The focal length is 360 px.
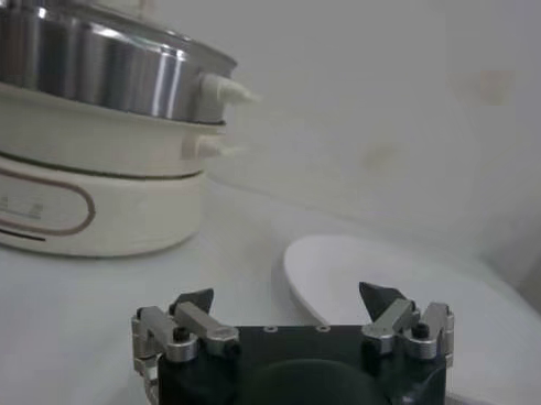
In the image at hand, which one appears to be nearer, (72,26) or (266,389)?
(266,389)

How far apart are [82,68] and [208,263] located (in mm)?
234

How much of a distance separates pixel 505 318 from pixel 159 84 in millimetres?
465

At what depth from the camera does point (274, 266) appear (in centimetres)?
45.6

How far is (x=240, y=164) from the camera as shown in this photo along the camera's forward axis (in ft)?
2.473

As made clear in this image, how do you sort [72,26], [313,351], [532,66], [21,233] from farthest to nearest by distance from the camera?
[532,66]
[21,233]
[72,26]
[313,351]

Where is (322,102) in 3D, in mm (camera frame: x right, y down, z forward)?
(100, -192, 706)

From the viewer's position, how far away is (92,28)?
285 mm

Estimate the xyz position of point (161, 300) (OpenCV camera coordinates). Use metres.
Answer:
(-0.100, 0.090, 0.330)

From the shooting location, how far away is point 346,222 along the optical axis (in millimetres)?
720

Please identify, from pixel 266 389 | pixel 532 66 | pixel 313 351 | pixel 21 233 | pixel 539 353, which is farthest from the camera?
pixel 532 66

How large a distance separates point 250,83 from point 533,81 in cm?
51.7

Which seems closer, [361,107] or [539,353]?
[539,353]

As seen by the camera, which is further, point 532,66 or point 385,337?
point 532,66

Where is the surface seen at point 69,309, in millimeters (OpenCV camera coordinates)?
(-161, 86, 288)

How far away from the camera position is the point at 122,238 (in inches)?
14.11

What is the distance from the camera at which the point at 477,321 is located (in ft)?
1.403

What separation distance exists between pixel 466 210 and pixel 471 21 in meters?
0.345

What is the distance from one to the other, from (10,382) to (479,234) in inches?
30.22

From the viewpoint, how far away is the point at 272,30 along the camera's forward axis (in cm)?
70.6

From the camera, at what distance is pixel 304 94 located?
0.708 metres

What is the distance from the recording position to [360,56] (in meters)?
0.678

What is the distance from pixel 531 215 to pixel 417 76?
351mm
